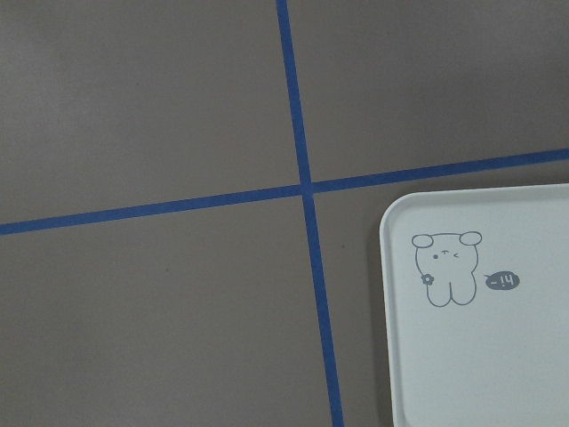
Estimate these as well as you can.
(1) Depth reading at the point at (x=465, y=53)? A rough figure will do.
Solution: It's 37cm away.
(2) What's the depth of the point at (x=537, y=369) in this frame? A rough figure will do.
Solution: Close to 35cm.
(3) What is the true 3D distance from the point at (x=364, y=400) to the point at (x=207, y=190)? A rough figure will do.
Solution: roughly 23cm
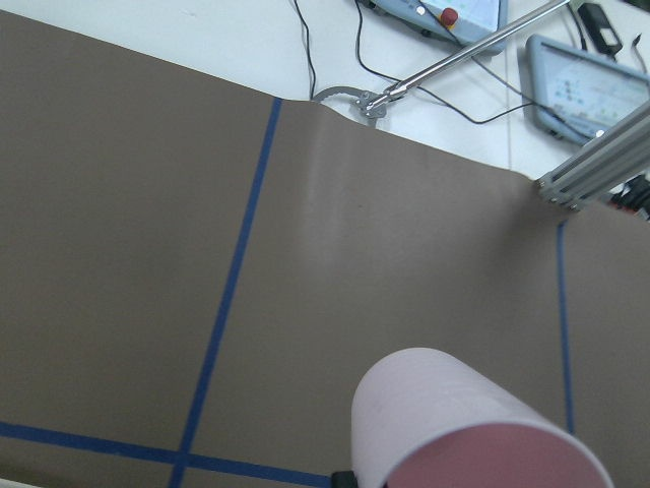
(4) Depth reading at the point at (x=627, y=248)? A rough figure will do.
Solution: It's 59cm away.
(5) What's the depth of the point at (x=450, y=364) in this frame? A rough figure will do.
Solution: Close to 20cm.
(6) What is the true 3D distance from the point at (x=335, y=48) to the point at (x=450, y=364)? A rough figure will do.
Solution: roughly 66cm
